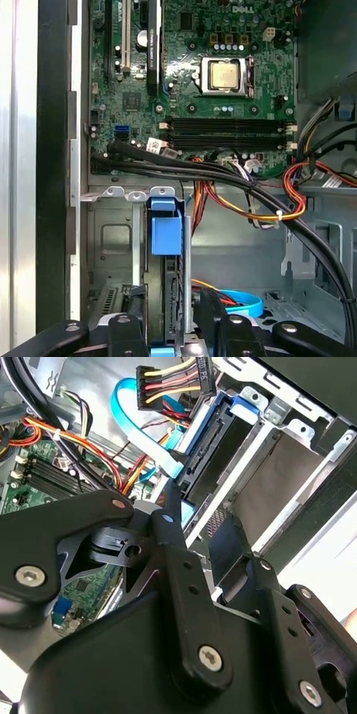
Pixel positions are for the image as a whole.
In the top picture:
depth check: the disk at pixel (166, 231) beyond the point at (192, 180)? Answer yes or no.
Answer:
no
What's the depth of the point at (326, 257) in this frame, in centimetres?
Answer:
26.0 cm
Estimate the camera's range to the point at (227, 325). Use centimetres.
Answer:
10.3 cm
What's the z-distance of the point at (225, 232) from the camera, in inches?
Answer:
14.6 in
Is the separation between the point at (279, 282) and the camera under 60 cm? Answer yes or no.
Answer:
yes
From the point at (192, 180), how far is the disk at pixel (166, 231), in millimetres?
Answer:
88 mm
